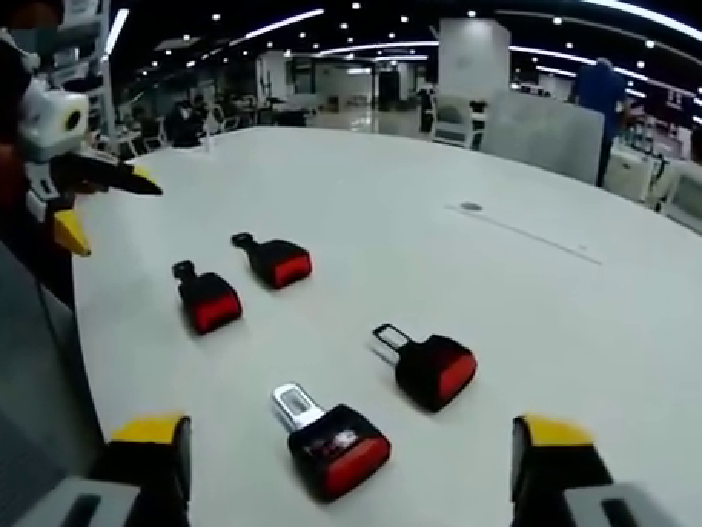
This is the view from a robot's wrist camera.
depth reading for point 283,337:
277 mm
deeper object, point 558,392 vs point 358,458:
point 558,392
depth reading for point 506,427:
191 mm
point 558,392 to point 500,205 straight line:
443 mm
point 500,205 depth estimate:
579 mm
larger camera distance point 205,403 or point 100,469:
point 205,403
